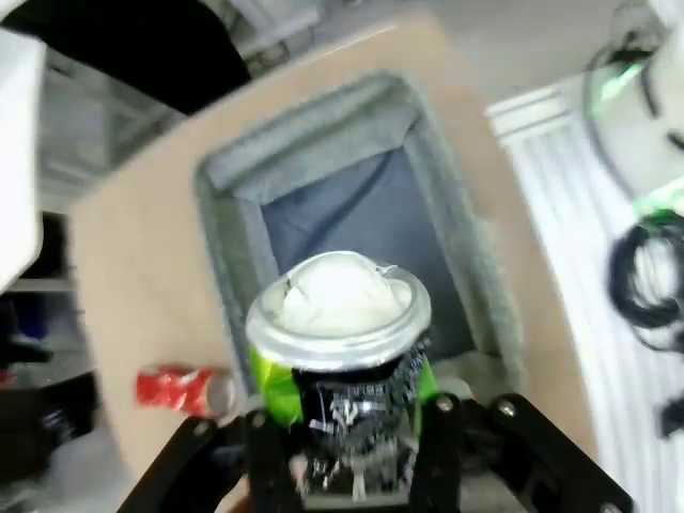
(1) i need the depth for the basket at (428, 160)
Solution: 34.7 cm
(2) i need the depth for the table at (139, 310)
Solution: 45.3 cm
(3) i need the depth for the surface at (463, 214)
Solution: 27.2 cm
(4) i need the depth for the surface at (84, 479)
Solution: 163.2 cm
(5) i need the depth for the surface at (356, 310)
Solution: 10.9 cm
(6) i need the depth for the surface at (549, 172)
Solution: 44.6 cm
